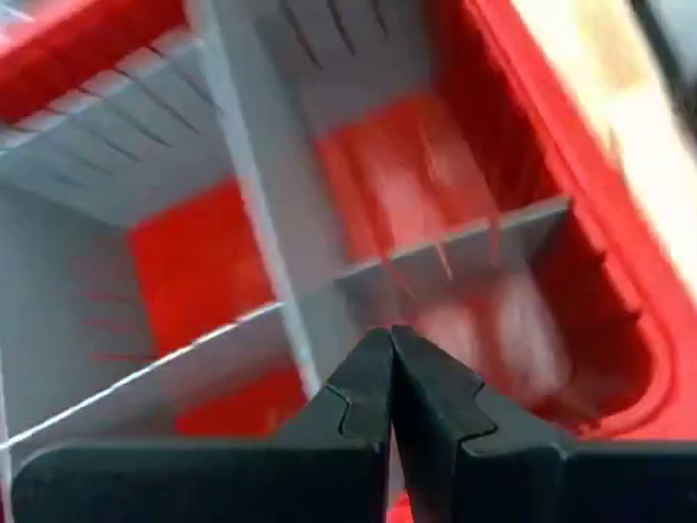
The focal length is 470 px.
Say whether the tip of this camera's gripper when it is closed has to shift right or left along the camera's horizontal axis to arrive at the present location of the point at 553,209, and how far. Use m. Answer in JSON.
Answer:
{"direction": "right", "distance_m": 0.102}

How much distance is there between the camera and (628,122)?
16.82 inches

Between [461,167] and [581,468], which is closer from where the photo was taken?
[581,468]

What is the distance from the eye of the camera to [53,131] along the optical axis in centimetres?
34.3

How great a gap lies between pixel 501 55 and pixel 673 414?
0.679 ft

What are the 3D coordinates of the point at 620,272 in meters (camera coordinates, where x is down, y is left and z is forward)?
(0.005, -0.135, 0.231)

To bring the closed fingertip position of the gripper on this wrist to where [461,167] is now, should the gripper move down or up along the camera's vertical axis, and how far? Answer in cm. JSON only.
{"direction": "up", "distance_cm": 10.1}

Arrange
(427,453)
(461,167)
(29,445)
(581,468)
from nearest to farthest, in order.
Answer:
1. (581,468)
2. (427,453)
3. (29,445)
4. (461,167)

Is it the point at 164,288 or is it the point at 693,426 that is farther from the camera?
the point at 164,288

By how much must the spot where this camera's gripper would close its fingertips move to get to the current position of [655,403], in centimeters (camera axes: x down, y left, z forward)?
(4.6, -13.3, 10.7)

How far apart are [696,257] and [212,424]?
42.9 cm

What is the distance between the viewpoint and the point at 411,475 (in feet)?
0.270

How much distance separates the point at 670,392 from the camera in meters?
0.216

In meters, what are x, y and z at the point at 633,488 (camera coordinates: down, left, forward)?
(0.017, -0.022, 0.035)

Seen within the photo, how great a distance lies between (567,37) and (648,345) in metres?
0.353

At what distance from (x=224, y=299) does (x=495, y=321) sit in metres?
0.234

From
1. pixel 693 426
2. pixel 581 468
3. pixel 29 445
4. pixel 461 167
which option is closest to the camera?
pixel 581 468

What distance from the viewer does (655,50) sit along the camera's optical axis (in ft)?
1.418

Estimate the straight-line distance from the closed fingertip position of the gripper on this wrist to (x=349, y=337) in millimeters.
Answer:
184

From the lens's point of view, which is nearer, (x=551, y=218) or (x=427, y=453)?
(x=427, y=453)

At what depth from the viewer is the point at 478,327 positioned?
369 millimetres

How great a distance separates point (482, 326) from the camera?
1.209 feet

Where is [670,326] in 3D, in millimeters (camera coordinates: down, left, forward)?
(31, -152, 220)

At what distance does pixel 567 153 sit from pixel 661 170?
232 mm

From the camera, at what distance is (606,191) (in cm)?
23.9

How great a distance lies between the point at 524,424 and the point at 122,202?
44.6cm

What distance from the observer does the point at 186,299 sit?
0.433m
